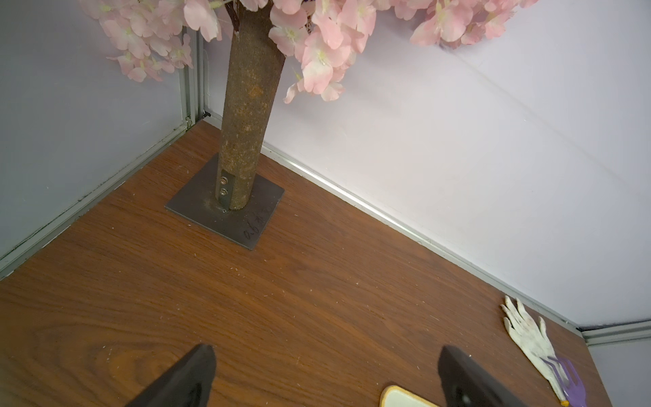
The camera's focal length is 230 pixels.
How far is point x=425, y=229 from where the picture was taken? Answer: 56.5 cm
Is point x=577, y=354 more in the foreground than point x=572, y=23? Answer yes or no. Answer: no
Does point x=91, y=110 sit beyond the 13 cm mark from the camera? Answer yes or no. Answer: yes
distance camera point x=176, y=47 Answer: 33.3 cm
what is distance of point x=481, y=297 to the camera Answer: 53.2 cm
